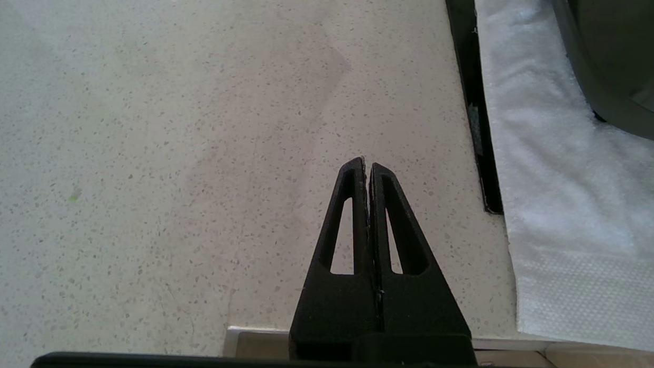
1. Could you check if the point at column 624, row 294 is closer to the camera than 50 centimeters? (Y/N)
Y
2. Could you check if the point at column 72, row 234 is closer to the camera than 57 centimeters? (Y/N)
Y
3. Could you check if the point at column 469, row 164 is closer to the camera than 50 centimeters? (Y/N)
Y
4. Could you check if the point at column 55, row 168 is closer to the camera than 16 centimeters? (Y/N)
N
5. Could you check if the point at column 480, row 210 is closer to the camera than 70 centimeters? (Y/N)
Y
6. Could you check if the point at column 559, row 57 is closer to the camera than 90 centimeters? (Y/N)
Y
